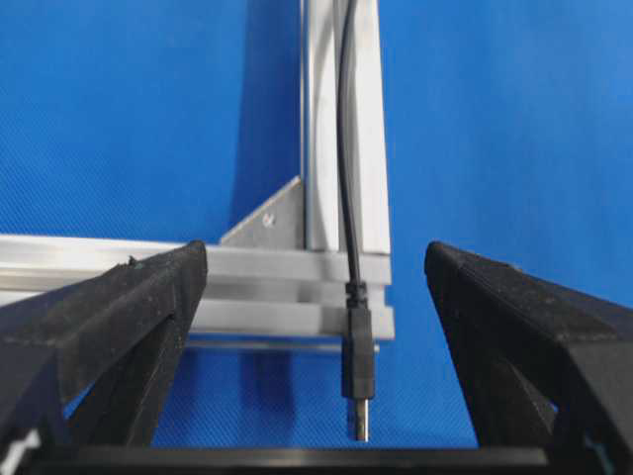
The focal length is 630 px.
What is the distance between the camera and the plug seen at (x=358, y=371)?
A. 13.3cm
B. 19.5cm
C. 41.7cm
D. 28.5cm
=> B.
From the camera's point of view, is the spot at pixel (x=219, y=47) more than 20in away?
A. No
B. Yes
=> A.
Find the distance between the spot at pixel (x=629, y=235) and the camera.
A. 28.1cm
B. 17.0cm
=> A.
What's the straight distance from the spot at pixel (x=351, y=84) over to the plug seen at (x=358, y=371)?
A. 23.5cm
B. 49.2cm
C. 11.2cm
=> C.
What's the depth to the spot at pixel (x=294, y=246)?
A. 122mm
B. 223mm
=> B.
